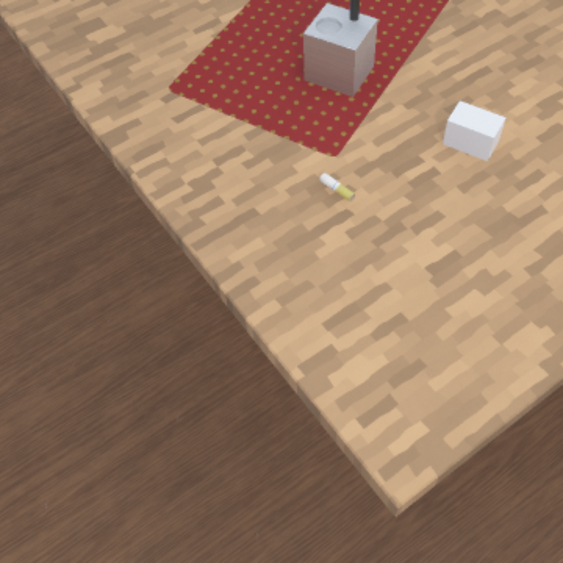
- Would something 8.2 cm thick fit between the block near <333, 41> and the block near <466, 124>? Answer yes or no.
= Yes.
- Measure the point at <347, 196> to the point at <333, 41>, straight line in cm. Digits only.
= 18.9
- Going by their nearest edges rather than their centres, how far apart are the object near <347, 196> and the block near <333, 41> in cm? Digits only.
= 13.3
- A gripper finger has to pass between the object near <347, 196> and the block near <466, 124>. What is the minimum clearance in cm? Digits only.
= 13.1
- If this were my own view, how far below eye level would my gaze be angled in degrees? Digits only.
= 57
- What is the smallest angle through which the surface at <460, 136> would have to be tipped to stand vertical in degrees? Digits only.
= 0
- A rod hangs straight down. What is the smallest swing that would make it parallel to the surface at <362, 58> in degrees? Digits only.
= 0
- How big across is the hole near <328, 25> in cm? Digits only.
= 3.1
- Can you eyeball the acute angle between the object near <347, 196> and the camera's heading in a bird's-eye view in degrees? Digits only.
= 42
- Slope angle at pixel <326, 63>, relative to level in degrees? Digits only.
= 90
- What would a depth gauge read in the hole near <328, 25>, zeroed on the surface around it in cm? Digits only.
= 0.6
